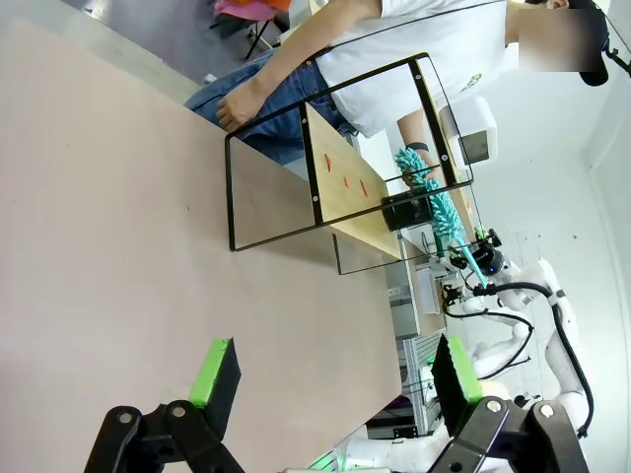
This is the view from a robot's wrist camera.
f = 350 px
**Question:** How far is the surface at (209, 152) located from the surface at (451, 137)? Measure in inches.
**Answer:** Between the surface at (209, 152) and the surface at (451, 137), the distance is 15.1 inches.

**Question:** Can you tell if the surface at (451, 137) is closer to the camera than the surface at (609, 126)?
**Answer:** yes

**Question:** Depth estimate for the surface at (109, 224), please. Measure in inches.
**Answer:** The surface at (109, 224) sits 14.2 inches from the camera.

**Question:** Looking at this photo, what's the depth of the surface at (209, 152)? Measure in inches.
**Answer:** Judging by eye, the surface at (209, 152) is 22.1 inches from the camera.

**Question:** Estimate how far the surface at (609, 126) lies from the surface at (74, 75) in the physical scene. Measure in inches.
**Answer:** In the real scene, the surface at (74, 75) and the surface at (609, 126) are separated by 155.9 inches, point to point.

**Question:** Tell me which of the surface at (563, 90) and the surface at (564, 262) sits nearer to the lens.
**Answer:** Between the surface at (563, 90) and the surface at (564, 262), the one that comes first in depth is the surface at (563, 90).

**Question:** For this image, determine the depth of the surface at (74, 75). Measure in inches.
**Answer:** From where the picture was taken, the surface at (74, 75) is about 13.3 inches away.

